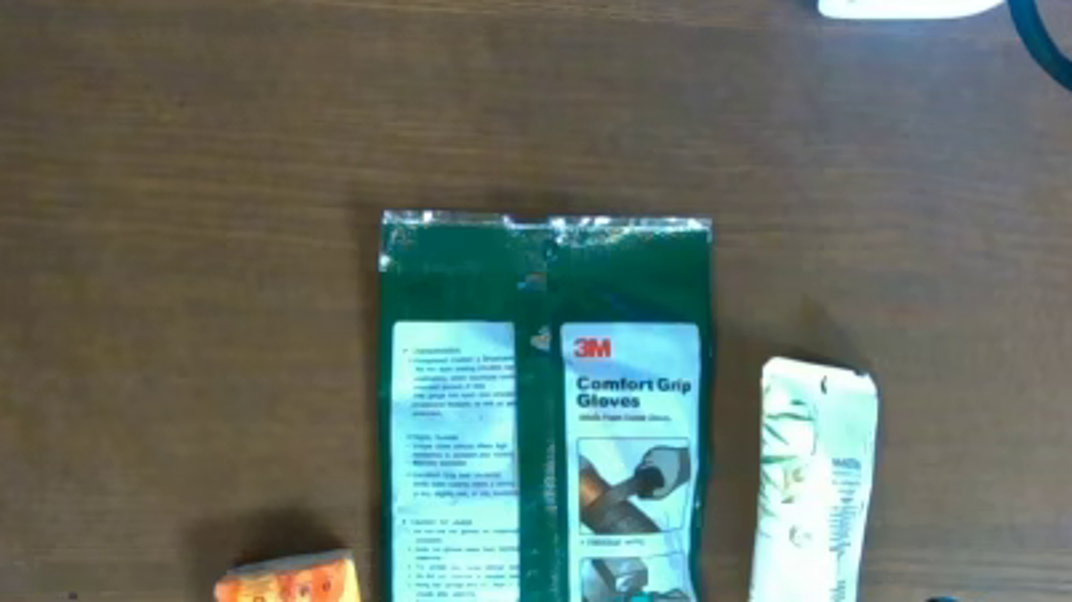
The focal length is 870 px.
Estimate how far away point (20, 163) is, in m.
0.354
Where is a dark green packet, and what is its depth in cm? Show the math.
Position in the image: (545, 315)
Endpoints: (386, 519), (698, 516)
Span in pixels = sqrt((698 - 386)^2 + (519 - 516)^2) = 312 px
Real span: about 12.8 cm
Depth = focal length * real span / span in pixels = 870 * 12.8 / 312 = 35.7 cm
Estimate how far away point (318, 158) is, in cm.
36.7
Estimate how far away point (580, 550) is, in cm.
34.8
